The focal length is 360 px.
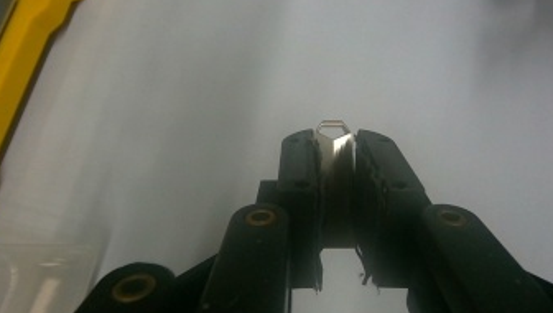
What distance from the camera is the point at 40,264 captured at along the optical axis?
189 millimetres

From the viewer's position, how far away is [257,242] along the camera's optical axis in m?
0.066

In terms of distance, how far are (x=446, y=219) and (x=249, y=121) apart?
0.470 ft

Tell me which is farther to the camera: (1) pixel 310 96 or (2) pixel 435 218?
(1) pixel 310 96

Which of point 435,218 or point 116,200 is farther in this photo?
point 116,200

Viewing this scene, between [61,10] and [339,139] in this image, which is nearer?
[339,139]

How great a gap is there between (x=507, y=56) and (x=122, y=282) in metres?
0.228

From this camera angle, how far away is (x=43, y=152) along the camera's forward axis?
20.3 centimetres

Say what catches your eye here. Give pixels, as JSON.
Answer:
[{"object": "clear drawer", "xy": [18, 280]}]

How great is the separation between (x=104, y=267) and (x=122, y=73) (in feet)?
0.351

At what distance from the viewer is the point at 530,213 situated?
17.9 cm

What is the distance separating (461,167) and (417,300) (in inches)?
5.45

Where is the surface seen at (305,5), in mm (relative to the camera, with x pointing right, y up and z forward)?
(18, 92, 216)

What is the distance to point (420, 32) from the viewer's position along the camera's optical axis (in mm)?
207

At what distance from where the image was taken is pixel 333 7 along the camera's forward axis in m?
0.214

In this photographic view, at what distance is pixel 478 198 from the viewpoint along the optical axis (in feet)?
0.599

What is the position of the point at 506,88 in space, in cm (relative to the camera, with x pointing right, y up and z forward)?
(13.2, 3.9, 19.6)

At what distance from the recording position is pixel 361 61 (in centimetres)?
20.5
